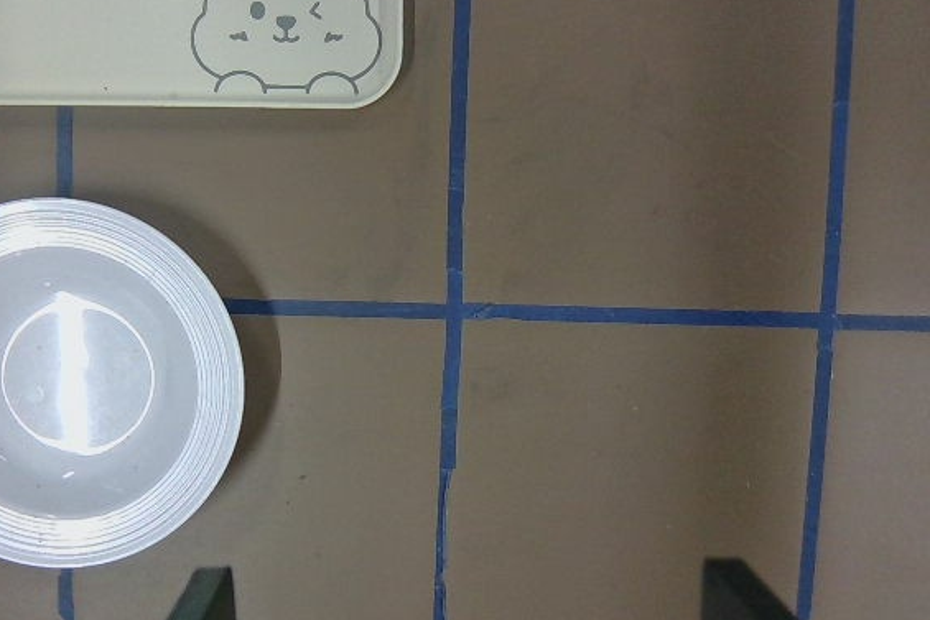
- Left or right: where is the tray at [74, 9] relative to the jaws?
A: left B: right
- A
- Can you tell how far the tray at [74, 9] is from the camera?
A: 468 millimetres B: 749 millimetres
- A
- In the camera's picture, would you move the gripper up or down to point at the tray at [74, 9]?
A: up B: down
- A
